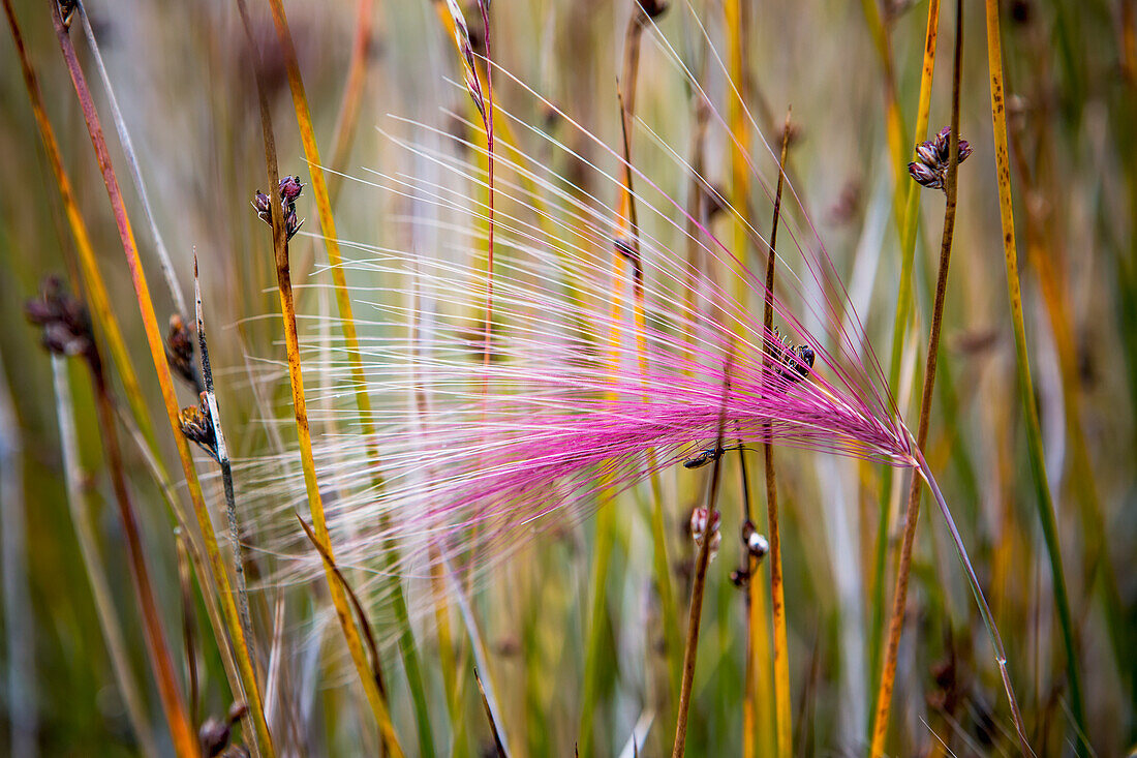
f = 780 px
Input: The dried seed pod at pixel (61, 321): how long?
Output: Approximately 1.5 cm.
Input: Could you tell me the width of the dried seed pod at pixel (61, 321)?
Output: Around 0.9 cm across.
